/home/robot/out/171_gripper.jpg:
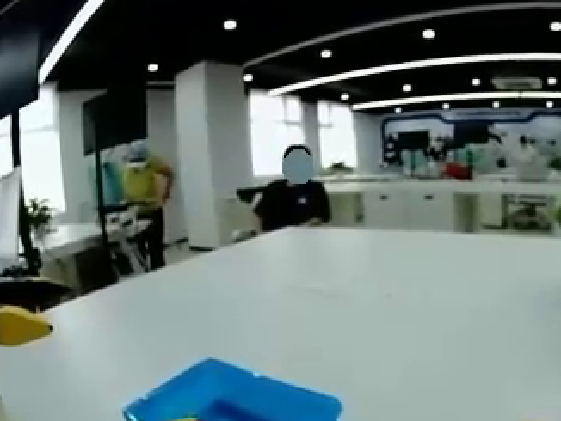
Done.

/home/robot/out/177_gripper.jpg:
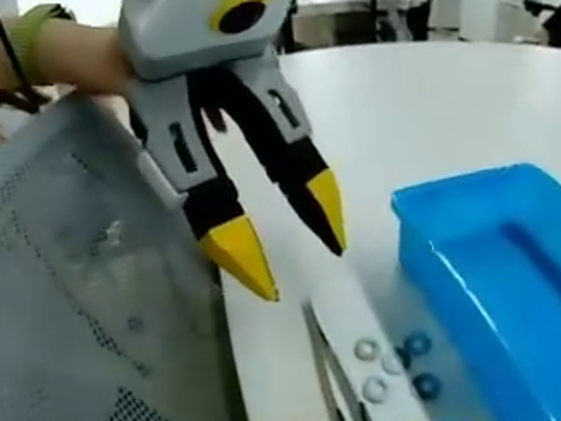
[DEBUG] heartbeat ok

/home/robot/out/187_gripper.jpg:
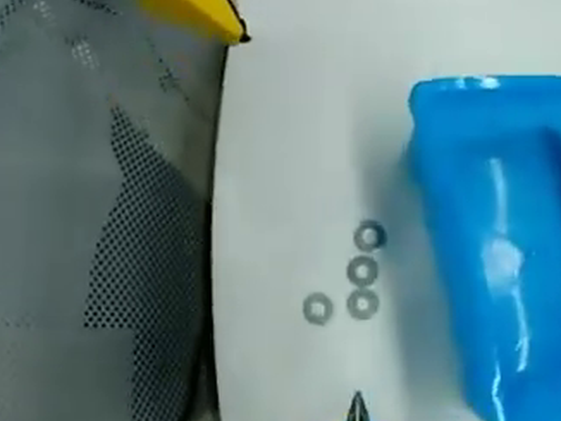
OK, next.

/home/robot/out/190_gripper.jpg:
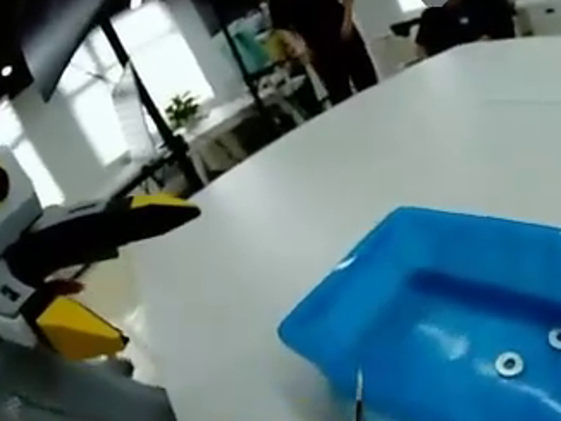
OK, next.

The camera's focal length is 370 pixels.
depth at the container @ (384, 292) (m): 0.2
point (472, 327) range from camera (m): 0.2
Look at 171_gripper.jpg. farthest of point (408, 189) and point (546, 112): point (546, 112)
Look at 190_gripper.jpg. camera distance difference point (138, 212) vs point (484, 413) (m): 0.1
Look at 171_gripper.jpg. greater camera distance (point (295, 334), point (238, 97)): point (238, 97)
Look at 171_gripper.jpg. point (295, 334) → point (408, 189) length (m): 2.4
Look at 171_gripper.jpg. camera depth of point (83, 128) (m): 2.0
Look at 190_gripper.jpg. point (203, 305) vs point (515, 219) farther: point (203, 305)
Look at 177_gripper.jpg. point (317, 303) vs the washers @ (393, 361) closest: washers @ (393, 361)
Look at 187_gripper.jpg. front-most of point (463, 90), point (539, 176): point (463, 90)
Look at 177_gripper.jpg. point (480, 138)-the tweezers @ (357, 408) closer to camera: tweezers @ (357, 408)
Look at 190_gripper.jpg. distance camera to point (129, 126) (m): 0.9
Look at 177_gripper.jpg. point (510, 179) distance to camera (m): 0.2
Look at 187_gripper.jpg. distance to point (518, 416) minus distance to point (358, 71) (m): -0.1
